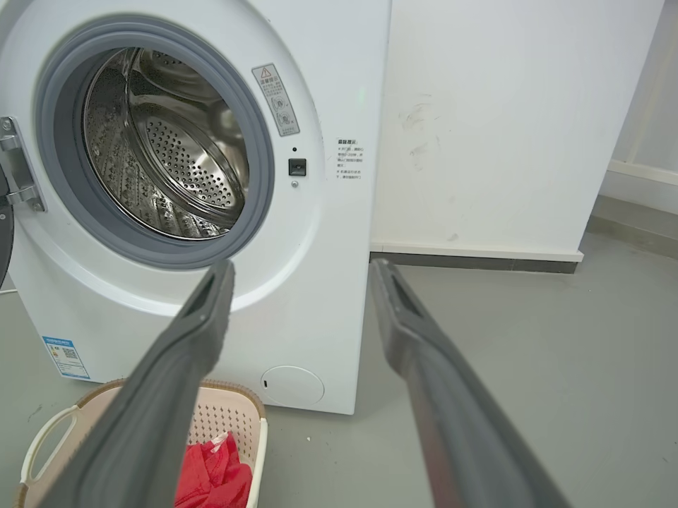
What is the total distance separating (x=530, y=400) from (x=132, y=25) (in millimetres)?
908

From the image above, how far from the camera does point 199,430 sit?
0.580m

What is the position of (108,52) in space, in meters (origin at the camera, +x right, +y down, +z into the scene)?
(-0.287, -0.253, 0.396)

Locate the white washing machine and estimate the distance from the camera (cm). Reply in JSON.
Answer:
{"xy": [284, 295], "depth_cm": 51.8}

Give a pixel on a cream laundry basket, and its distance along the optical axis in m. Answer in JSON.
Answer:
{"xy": [242, 403], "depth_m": 0.543}

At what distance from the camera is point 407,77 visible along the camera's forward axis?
0.910m

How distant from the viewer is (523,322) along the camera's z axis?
0.948 metres

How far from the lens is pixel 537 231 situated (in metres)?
1.098

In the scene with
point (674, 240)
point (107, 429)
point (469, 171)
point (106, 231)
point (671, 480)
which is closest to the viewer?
point (107, 429)

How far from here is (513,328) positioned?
92.7cm

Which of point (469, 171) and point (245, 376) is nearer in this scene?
point (245, 376)

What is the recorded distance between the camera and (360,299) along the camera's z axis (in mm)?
509

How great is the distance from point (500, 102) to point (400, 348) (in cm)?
101.6

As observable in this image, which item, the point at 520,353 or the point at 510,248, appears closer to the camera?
the point at 520,353

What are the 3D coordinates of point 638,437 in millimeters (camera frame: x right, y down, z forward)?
(540, 334, 674)

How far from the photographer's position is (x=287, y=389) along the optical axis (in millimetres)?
623

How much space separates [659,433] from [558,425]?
7.05 inches

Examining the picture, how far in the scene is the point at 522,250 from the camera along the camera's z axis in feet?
3.692

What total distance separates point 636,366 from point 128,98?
4.271 ft
